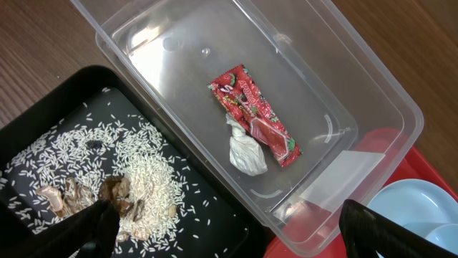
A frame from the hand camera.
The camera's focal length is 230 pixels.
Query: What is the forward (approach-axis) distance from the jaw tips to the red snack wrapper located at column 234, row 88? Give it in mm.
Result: About 202 millimeters
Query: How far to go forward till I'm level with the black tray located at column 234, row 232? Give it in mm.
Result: About 124 millimeters
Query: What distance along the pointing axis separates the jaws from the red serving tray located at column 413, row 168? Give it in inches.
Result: About 7.9 inches
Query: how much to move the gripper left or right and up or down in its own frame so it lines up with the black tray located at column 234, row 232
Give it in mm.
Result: Right by 6 millimeters and down by 160 millimeters
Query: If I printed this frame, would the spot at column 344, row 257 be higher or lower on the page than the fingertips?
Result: Lower
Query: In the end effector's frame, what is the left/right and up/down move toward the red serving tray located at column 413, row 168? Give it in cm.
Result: Right by 26.5 centimeters and down by 12.3 centimeters
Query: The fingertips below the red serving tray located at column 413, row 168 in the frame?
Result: Yes
